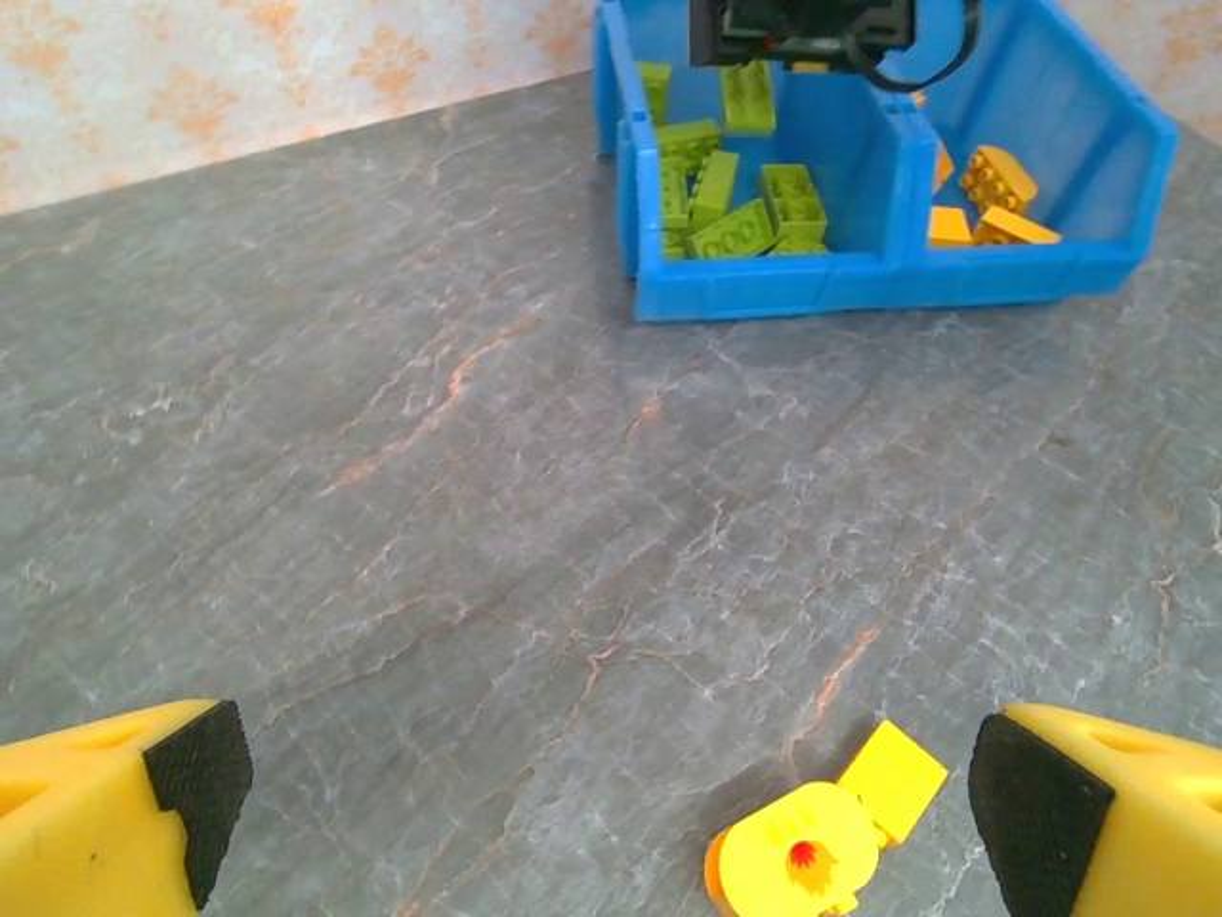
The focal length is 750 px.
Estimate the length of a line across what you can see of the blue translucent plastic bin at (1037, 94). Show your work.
Real span ≈ 31.3 cm
Opposite edges: (617, 160), (1171, 160)
Apparent span = 1171 − 617 = 554 px
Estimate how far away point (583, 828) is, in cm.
30.6
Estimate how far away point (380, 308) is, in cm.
47.0
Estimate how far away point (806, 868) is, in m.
0.273
